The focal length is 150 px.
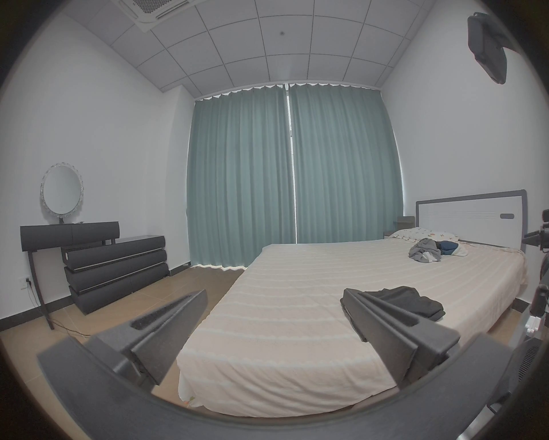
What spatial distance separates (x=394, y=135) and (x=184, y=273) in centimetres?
376.8

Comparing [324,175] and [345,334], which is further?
[324,175]

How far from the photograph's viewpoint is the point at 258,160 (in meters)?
1.971

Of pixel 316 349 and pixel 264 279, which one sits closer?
pixel 316 349

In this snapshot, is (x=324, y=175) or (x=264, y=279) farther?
(x=324, y=175)

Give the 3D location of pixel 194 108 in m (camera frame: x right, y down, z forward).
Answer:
(-1.397, -1.974, 2.058)

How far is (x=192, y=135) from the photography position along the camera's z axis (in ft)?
6.788

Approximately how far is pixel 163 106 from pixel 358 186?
10.407 feet

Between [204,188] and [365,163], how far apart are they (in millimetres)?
2359

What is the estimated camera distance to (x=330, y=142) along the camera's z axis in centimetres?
186.7

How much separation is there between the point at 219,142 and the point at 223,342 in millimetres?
2381

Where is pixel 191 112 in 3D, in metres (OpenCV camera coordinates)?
(-1.401, -1.843, 2.006)

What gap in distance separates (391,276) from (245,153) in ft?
6.891

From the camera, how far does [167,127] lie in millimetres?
1627

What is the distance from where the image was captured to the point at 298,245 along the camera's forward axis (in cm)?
160.9

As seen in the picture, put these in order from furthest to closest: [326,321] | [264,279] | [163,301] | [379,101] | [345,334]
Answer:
[379,101] > [163,301] > [264,279] > [326,321] > [345,334]

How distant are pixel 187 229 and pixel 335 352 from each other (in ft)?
7.741

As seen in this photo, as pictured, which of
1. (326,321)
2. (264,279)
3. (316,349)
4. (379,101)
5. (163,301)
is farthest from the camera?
(379,101)

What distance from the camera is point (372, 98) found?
175.6cm

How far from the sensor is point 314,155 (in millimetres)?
1894

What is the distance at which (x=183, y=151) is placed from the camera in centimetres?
195.3

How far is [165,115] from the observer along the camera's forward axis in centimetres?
162.6

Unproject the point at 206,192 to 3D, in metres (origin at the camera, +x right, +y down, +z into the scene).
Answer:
(-0.978, -0.407, 2.060)
